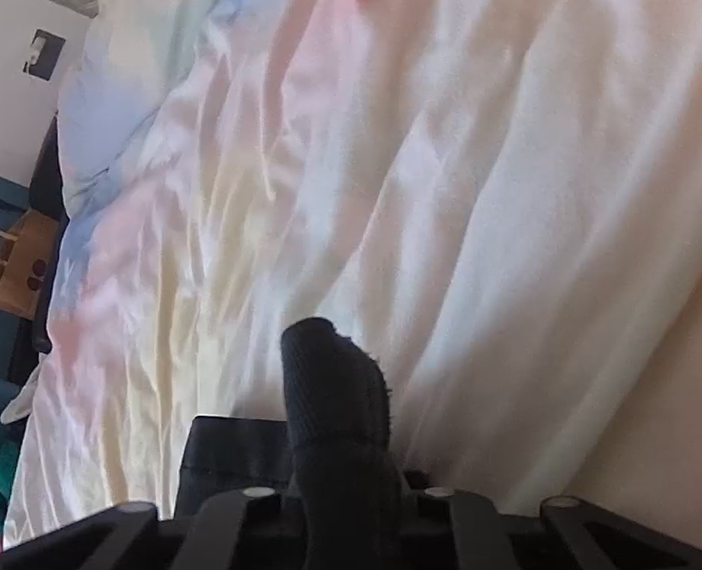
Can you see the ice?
no

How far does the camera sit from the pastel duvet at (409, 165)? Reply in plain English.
The depth is 205 millimetres.

